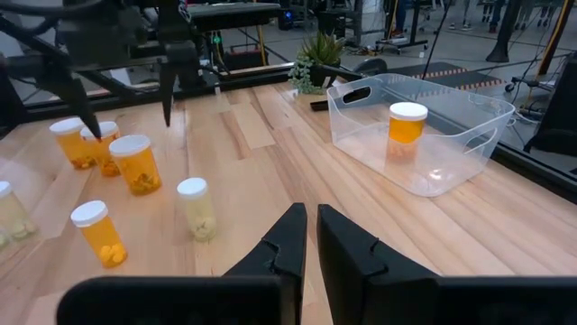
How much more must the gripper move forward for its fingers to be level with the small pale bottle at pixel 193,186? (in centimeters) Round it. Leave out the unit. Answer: 16
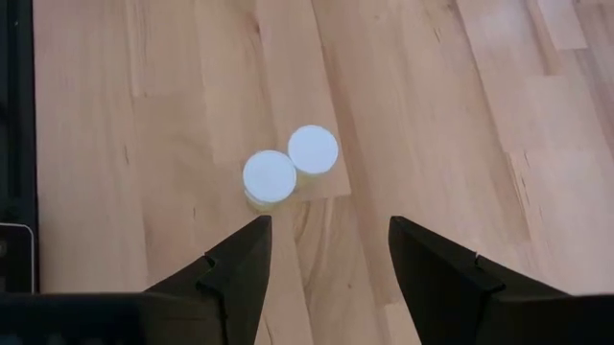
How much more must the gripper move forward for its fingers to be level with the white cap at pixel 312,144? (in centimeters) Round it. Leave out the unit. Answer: 6
